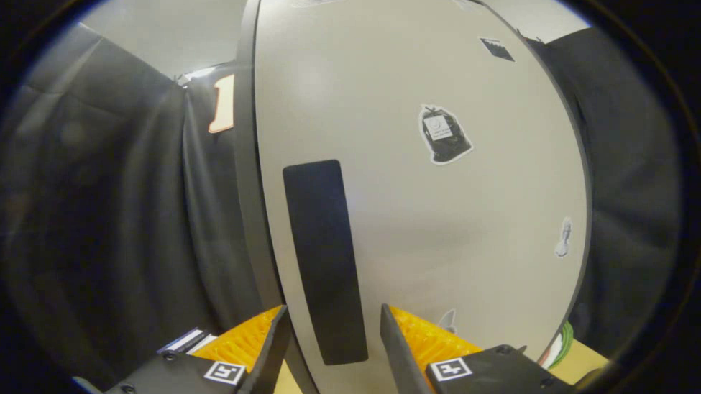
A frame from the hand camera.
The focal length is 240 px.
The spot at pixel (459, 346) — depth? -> 7.5 centimeters or so.
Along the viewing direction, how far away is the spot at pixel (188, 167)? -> It's about 69.5 centimeters away.
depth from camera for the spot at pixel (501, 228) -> The depth is 15.3 centimeters.
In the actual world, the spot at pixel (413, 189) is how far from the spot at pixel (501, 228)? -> Best guess: 8.1 centimeters.
